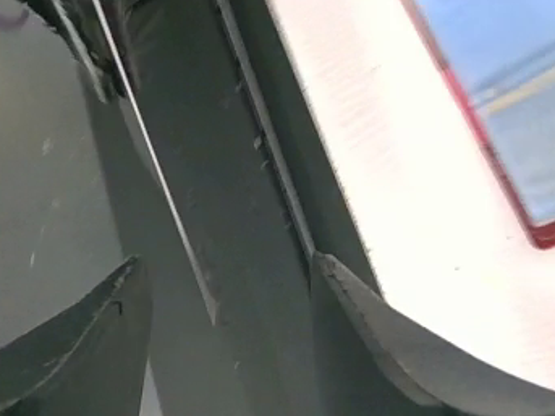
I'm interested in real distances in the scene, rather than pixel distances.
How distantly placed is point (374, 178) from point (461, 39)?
0.274 ft

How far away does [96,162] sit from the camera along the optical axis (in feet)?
1.50

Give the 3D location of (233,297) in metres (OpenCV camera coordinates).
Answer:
(-0.027, 0.054, 0.382)

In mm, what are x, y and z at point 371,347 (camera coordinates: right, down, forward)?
(13, 20, 92)

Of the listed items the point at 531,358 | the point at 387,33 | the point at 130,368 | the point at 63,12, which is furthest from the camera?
the point at 387,33

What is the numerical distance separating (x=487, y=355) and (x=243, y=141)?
184mm

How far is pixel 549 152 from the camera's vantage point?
295 mm

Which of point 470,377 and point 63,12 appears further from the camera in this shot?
point 63,12

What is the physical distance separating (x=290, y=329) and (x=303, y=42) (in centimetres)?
16.8

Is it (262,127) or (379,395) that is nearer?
(379,395)

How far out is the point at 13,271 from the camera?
0.50 meters

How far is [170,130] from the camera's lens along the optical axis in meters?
0.42

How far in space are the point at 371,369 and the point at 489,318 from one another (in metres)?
0.24

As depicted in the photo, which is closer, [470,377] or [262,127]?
[470,377]

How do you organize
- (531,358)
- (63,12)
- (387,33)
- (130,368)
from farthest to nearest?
1. (387,33)
2. (531,358)
3. (63,12)
4. (130,368)

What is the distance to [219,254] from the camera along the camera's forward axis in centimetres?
39.1

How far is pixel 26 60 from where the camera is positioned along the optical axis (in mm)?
515

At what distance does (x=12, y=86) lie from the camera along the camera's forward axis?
0.52 metres

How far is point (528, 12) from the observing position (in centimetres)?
30.5

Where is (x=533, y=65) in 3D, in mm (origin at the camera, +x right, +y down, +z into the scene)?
(119, -67, 302)

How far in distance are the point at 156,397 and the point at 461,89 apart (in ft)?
0.87

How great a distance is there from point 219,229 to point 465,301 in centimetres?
15.3

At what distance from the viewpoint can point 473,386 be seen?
77 mm
